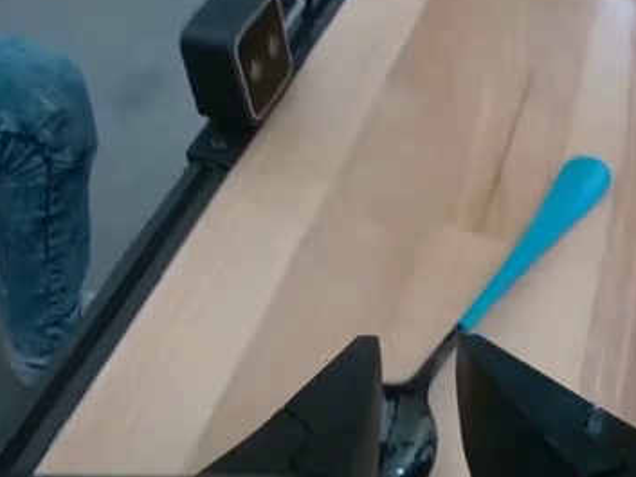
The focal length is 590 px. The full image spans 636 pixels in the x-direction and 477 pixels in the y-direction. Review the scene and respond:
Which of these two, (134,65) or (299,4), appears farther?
(134,65)

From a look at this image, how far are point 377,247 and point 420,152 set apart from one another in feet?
0.189

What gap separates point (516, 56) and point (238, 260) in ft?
0.604

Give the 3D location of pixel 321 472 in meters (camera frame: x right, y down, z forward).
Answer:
(0.000, 0.023, 0.058)

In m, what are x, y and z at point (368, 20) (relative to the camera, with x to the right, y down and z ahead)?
(0.029, -0.121, 0.329)

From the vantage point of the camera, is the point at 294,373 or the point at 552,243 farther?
the point at 552,243

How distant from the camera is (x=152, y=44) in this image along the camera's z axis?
1598mm

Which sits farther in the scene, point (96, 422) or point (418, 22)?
point (418, 22)

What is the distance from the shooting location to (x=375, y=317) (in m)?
0.217

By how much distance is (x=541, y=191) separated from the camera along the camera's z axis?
248mm

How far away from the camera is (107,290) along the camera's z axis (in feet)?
0.762

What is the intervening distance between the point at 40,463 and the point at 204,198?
0.118m

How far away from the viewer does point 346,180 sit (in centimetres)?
25.8

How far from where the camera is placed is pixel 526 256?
225 millimetres

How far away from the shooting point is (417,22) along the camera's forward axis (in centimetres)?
32.7

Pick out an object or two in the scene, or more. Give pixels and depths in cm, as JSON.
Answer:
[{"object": "black bowl", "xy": [408, 443], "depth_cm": 16.9}]

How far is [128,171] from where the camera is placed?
4.346ft

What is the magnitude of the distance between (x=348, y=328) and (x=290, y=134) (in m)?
0.106
